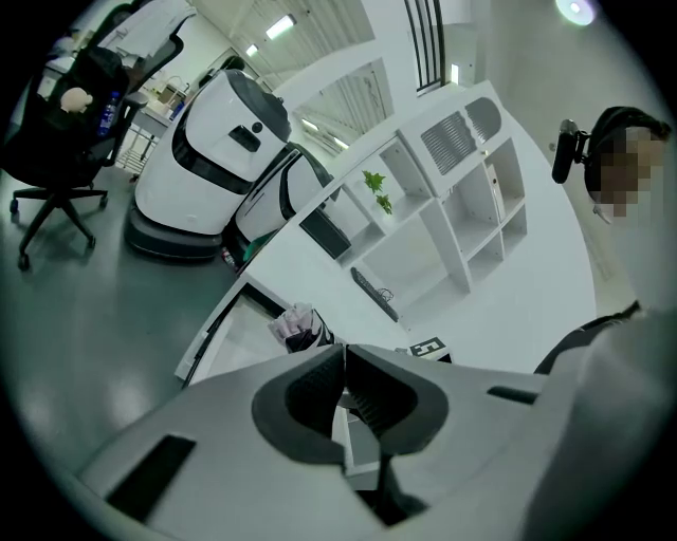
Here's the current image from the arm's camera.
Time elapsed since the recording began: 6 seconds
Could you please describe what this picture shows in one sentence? A fisheye view from a gripper shows an indoor room with a white shelving unit, large white and black machines, an office chair and a partly visible person with a blurred face.
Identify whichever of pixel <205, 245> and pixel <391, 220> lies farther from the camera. pixel <205, 245>
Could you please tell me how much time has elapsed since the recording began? 6 seconds have elapsed since the recording began.
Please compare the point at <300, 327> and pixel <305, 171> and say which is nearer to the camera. the point at <300, 327>
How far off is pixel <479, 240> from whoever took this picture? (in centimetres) 69.5 cm
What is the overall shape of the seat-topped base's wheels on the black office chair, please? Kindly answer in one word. Round
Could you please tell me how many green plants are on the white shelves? There is one green plant on the shelves.
